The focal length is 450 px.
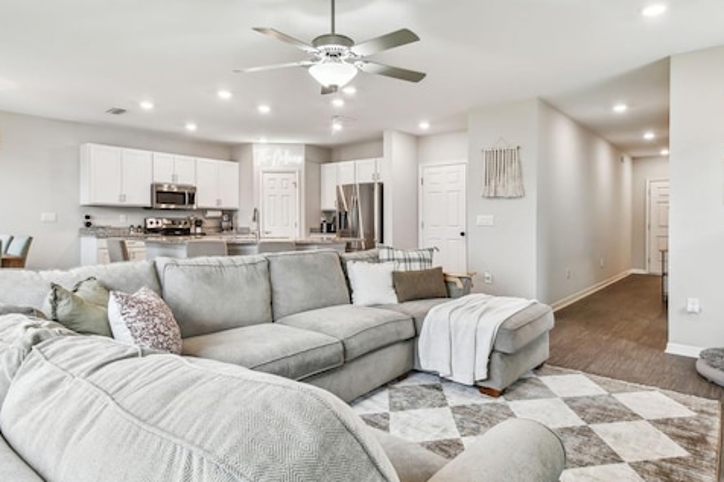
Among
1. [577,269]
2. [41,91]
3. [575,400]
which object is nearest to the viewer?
[575,400]

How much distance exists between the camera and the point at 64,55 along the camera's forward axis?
12.3ft

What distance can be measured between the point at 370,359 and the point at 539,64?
9.98ft

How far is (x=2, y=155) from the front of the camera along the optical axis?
5619 millimetres

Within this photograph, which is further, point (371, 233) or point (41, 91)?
point (371, 233)

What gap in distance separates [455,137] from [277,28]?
14.3 feet

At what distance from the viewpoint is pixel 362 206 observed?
286 inches

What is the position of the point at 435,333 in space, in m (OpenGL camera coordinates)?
(0.52, -0.65, -3.18)

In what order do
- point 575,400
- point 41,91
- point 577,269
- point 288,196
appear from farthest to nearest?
point 288,196 → point 577,269 → point 41,91 → point 575,400

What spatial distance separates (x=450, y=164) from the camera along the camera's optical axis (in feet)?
23.1

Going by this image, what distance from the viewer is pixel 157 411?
590mm

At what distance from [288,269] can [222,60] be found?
6.60 feet

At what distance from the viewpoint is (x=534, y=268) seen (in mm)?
5201

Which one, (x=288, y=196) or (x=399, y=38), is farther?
(x=288, y=196)

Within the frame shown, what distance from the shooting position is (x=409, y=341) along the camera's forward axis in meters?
3.29

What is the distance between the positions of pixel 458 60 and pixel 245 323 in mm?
2853

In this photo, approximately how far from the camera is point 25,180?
581 cm

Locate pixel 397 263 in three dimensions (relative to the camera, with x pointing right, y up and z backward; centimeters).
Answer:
(30, -19, -387)

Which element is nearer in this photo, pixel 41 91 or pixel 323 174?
pixel 41 91

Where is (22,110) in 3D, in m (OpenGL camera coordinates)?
(-4.25, 1.64, -5.54)

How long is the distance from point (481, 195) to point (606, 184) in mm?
3544

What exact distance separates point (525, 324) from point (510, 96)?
308 cm

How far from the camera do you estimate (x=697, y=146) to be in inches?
149
